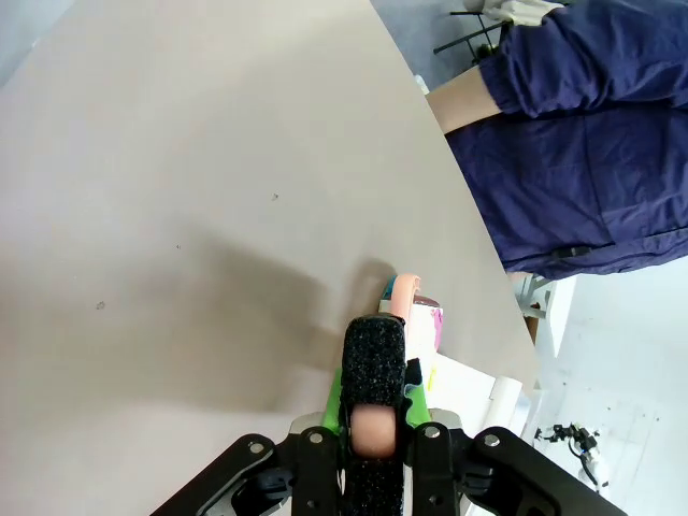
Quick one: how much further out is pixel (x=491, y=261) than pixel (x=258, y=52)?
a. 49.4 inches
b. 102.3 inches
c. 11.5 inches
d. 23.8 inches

c

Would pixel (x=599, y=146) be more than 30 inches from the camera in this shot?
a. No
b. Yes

a

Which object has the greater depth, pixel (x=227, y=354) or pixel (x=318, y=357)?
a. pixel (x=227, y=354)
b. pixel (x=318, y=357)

b

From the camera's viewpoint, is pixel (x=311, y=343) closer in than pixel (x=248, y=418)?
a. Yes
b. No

b

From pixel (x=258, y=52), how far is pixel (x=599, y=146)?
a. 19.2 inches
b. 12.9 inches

a

